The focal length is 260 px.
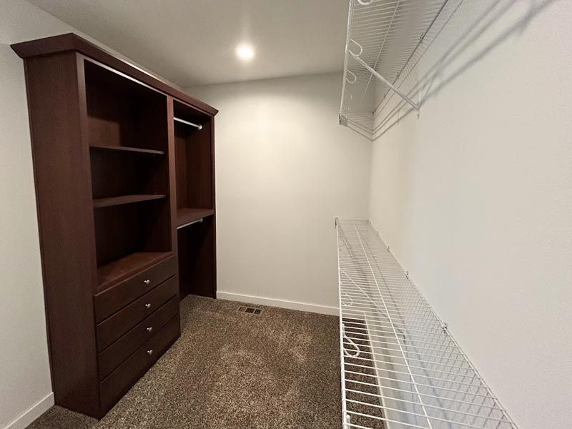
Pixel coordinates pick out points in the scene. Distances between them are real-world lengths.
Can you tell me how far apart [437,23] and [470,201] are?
0.72m

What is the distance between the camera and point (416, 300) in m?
1.05

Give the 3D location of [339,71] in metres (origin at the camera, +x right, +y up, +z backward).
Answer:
(0.52, 1.38, -2.55)

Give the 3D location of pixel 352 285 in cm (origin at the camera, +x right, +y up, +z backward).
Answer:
(48, -52, -193)

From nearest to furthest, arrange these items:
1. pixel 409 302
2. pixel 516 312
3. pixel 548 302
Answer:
1. pixel 548 302
2. pixel 516 312
3. pixel 409 302

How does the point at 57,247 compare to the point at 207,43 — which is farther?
the point at 207,43

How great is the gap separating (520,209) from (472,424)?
0.52m

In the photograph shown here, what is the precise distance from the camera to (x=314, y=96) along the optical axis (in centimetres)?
267

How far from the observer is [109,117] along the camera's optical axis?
2.02m

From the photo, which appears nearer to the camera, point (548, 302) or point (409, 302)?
point (548, 302)

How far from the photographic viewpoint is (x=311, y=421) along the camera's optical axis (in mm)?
1616

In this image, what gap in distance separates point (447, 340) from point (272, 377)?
5.05 feet

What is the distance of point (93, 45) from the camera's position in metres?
1.43

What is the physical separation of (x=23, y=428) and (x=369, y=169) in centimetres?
310

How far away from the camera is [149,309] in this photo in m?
1.98

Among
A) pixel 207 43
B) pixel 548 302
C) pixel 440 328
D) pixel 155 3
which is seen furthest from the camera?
pixel 207 43

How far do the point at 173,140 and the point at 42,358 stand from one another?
1698mm

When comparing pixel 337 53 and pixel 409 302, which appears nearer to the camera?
pixel 409 302

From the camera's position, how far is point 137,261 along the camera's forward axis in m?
2.03

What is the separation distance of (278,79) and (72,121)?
6.28 feet

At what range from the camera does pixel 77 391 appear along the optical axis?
5.32 feet

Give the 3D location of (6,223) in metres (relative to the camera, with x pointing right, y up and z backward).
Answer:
(-1.53, -0.05, -1.43)

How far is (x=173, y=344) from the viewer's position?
229cm
